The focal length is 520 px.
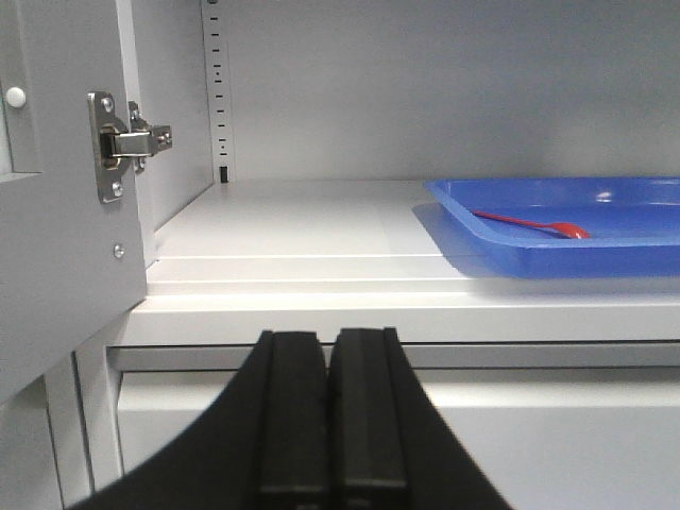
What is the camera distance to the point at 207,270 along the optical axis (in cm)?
38.3

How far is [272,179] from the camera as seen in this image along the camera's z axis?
0.755m

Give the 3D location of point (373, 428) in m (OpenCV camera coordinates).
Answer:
(0.007, 0.032, 0.087)

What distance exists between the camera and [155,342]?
33.7 centimetres

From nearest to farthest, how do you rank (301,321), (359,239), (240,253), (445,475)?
1. (445,475)
2. (301,321)
3. (240,253)
4. (359,239)

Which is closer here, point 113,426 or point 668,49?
point 113,426

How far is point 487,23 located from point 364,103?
0.188 metres

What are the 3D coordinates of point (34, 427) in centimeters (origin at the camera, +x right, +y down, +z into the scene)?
(-18.7, 12.6, 33.8)

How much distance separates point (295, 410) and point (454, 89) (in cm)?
68.8

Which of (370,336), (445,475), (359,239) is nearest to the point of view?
(445,475)

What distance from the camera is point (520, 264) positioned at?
33.4 centimetres

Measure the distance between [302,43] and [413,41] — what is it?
149mm

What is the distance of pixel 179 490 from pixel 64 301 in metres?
0.226

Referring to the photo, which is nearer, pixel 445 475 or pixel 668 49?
pixel 445 475

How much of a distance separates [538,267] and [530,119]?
0.456m

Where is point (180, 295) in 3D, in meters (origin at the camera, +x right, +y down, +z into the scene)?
(-0.099, 0.044, 0.353)

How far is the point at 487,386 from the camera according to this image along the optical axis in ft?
1.130

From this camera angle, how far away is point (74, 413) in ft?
1.105

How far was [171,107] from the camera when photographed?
21.85 inches

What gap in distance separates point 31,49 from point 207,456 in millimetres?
234

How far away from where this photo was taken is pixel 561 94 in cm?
71.9

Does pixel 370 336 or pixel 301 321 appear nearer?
pixel 370 336

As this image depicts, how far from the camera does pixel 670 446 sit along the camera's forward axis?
13.58 inches
